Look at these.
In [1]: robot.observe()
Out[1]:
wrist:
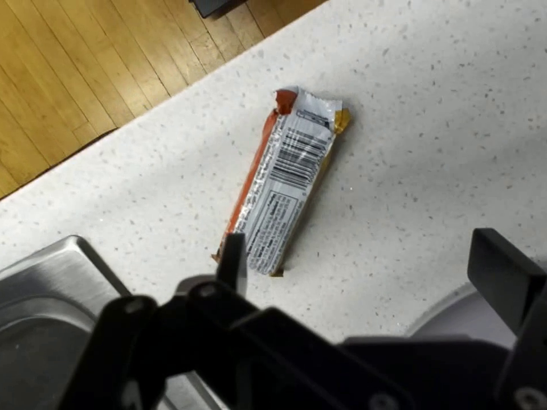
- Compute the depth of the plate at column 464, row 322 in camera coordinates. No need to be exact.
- 29 cm
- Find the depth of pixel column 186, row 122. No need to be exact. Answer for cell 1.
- 26 cm
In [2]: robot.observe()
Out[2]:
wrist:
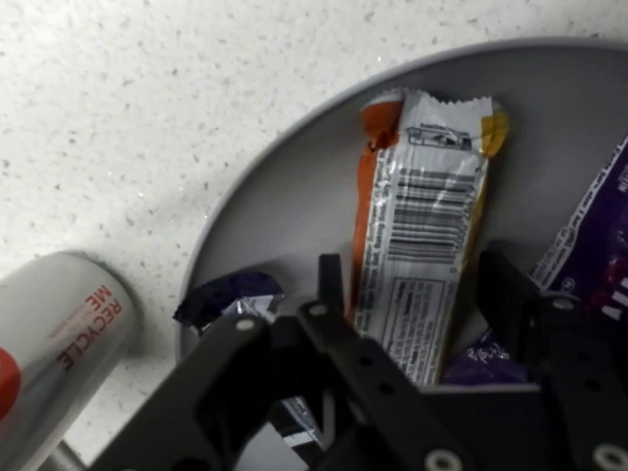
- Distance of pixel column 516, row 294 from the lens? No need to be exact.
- 14 cm
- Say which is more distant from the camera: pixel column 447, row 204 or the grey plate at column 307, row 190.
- The grey plate at column 307, row 190
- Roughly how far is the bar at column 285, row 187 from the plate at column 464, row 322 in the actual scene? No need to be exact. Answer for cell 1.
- 16 cm
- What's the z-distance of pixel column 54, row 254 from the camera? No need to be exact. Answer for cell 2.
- 20 cm
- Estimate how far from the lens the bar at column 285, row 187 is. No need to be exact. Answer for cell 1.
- 24 cm
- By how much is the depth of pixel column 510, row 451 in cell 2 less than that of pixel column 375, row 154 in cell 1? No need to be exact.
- 18 cm
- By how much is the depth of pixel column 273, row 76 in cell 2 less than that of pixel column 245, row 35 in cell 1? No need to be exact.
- 89 cm
